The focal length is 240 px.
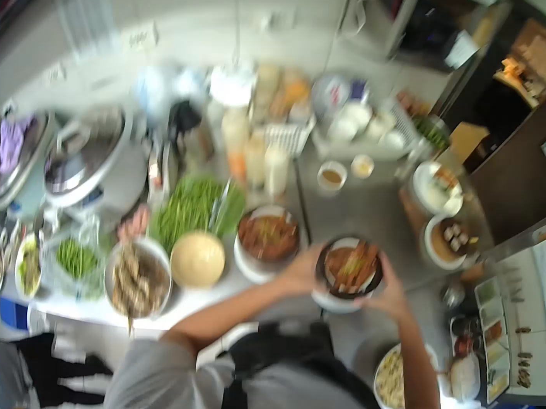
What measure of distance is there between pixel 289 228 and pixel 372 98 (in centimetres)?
62.2

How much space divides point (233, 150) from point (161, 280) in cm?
39.5

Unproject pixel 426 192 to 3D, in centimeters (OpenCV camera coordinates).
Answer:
(53.8, -4.4, 71.4)

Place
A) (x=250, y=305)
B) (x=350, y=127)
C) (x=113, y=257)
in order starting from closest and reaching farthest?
(x=250, y=305) < (x=113, y=257) < (x=350, y=127)

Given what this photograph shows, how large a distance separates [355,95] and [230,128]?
52.7 centimetres

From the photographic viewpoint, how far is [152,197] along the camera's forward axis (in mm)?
627

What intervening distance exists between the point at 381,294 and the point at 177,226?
53.6cm

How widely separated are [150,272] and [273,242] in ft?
1.128

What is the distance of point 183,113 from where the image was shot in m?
0.626

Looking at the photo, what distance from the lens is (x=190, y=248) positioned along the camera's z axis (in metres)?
0.592

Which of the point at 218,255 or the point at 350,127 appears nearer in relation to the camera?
the point at 218,255

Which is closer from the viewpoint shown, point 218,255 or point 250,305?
point 250,305

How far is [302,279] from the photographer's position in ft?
1.420

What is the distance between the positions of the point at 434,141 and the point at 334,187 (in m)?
0.503

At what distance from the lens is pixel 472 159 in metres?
1.854

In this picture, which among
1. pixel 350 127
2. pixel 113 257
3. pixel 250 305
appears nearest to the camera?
pixel 250 305

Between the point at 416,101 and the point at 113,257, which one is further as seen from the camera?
the point at 416,101

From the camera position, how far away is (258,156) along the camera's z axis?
592 mm

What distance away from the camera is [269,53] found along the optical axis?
64.6 centimetres

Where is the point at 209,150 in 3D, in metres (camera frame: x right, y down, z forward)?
(-0.215, -0.180, 0.773)

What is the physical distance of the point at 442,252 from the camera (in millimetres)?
590

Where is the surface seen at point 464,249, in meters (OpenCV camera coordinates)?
(0.621, 0.147, 0.585)

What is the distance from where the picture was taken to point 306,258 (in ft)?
1.538
